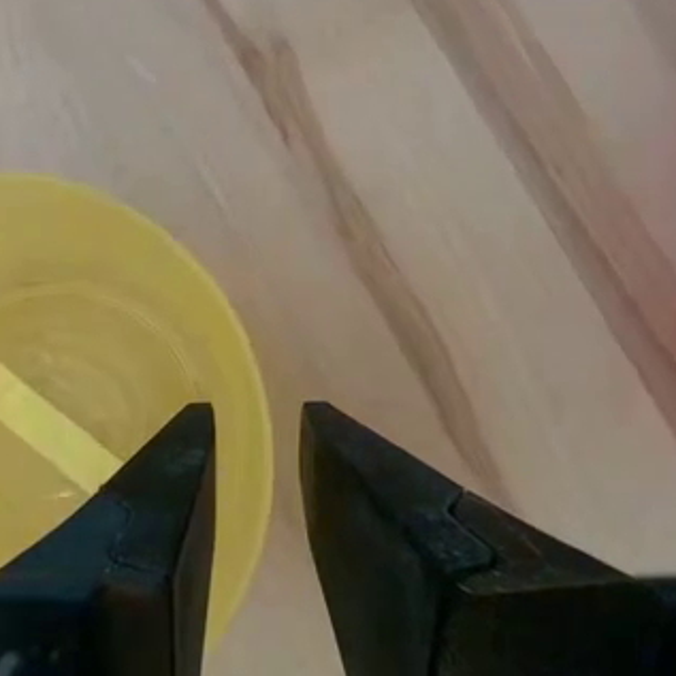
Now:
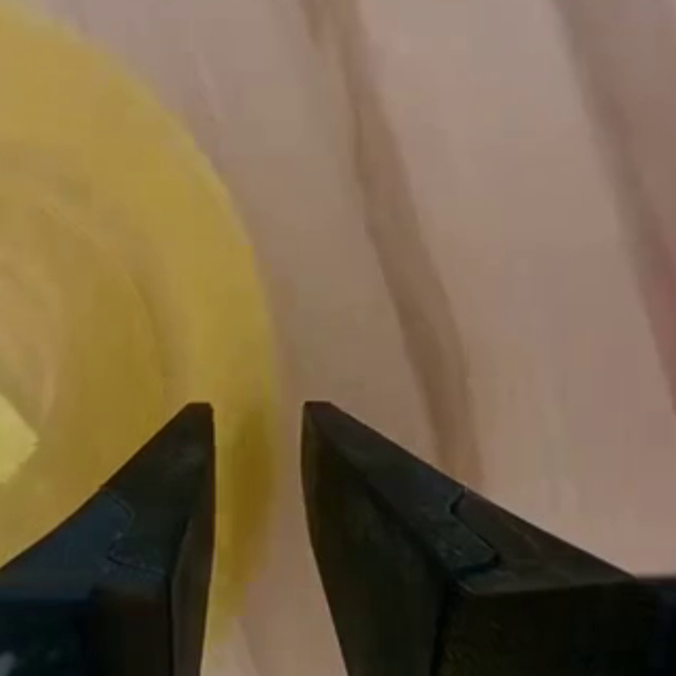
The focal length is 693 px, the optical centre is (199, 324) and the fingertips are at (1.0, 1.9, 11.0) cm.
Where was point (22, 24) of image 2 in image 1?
[76, 192]
